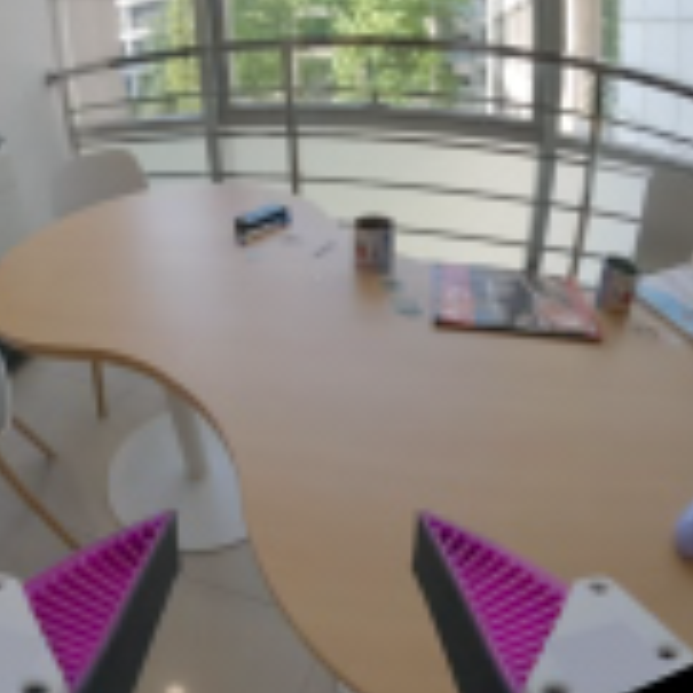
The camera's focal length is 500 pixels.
how far away is the table at [312, 415] from the camera in this shot
a: 14.1 inches b: 23.1 inches
=> b: 23.1 inches
Let me know the depth of the magazine at [524, 294].
a: 17.6 inches b: 31.8 inches c: 9.8 inches
=> b: 31.8 inches
how far away is the surface at [380, 449] from the camera in this shot
a: 21.4 inches b: 45.4 inches
=> a: 21.4 inches
What's the distance to the surface at [111, 243] from the camera position?
a: 190.6 inches b: 414.8 inches c: 87.6 inches d: 40.3 inches
=> d: 40.3 inches
how far is the table at [312, 415] from the magazine at [524, 294] in real life
a: 31.6 inches b: 17.3 inches c: 9.5 inches
=> b: 17.3 inches
Compare the surface at [420, 60] with the surface at [644, 455]: which one is closer to the camera?
a: the surface at [420, 60] b: the surface at [644, 455]
=> b: the surface at [644, 455]
camera to the surface at [260, 151] longer than camera to the surface at [306, 60]?
a: No b: Yes
=> b: Yes
